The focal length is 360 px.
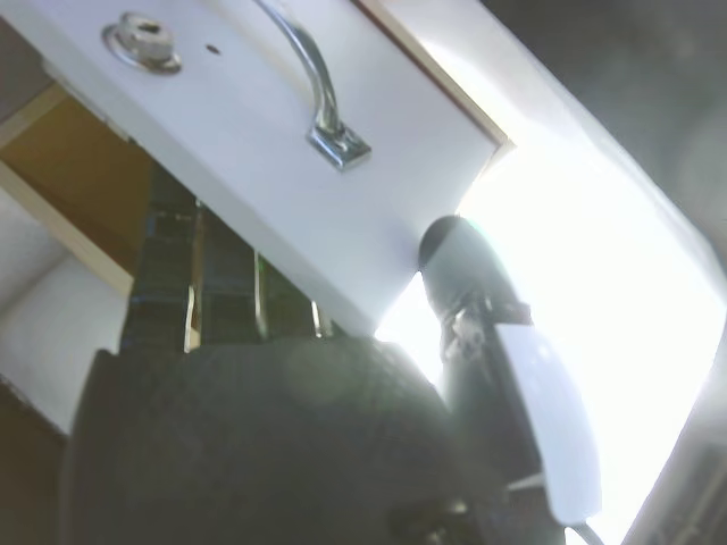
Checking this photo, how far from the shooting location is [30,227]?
0.31 meters

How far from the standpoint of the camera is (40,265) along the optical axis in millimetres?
356
